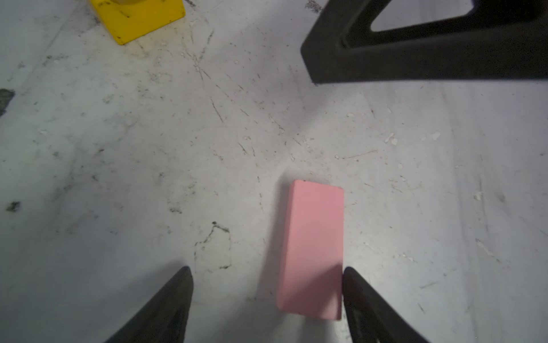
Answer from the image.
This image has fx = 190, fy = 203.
depth from camera for the pink block located at (311, 249)
Answer in centimeters. Leave out the unit.
Answer: 9.8
How far apart, point to point, are the pink block located at (311, 249) and the point at (183, 208)? Answer in centimeters. Leave out the unit.
Answer: 7.4
Distance of the point at (143, 182) from the lens? Answer in centimeters. Leave out the unit.
Answer: 11.4
